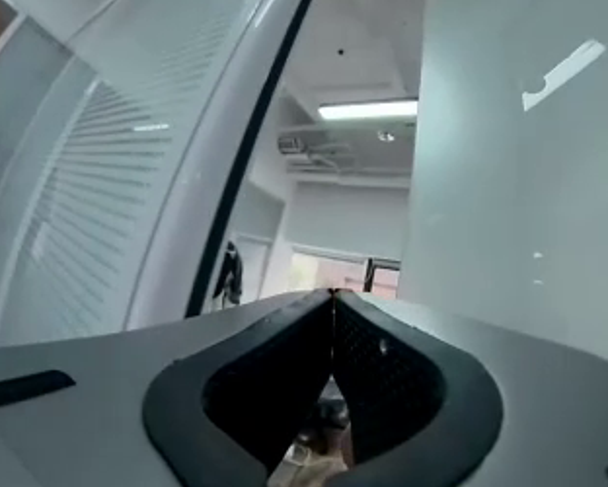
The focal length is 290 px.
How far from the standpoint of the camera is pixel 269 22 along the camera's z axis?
0.294 metres

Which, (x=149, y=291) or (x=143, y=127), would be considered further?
(x=143, y=127)

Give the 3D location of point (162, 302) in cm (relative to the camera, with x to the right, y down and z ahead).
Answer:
(-12.3, 5.7, 25.8)

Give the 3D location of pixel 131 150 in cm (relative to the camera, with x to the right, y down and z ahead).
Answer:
(-23.2, -11.0, 34.9)

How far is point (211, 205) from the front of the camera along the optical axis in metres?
0.278

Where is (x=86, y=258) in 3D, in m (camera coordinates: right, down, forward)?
(-0.273, 0.034, 0.341)

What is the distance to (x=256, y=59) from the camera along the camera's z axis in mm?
289

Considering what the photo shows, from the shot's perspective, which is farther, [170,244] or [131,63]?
[131,63]

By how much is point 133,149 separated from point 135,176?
0.056 metres

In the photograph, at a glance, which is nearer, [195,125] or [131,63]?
[195,125]

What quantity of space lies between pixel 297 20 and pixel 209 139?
0.216m

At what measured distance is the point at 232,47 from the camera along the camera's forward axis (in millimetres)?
293

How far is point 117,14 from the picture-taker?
79.5 centimetres

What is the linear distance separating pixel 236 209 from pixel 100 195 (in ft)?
0.731

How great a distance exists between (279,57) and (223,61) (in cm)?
7.0

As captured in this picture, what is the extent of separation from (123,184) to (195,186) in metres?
0.139

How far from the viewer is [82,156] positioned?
451mm

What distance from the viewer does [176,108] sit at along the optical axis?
1.039ft

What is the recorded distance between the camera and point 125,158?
1.154 feet

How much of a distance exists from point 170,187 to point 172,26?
406 millimetres

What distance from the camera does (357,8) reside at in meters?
1.664
